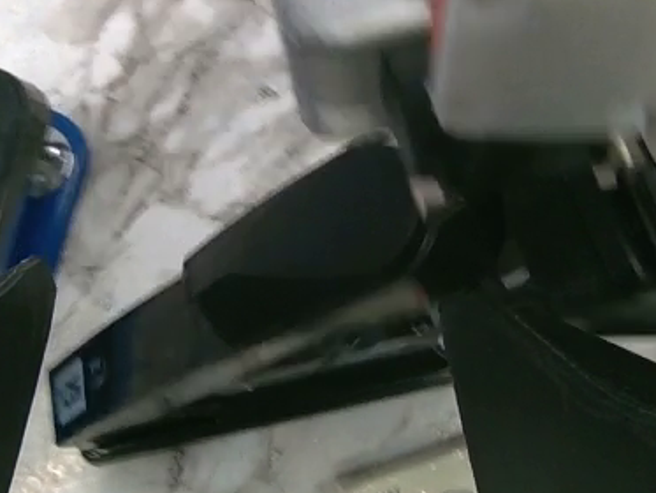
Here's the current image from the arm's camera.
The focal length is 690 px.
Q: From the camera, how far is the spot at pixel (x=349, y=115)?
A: 0.083 m
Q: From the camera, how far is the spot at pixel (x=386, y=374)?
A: 0.227 m
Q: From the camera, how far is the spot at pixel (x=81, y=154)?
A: 0.242 m
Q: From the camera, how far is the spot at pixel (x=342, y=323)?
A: 0.148 m
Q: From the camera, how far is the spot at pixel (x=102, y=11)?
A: 0.258 m
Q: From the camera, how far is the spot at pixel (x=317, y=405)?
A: 0.230 m
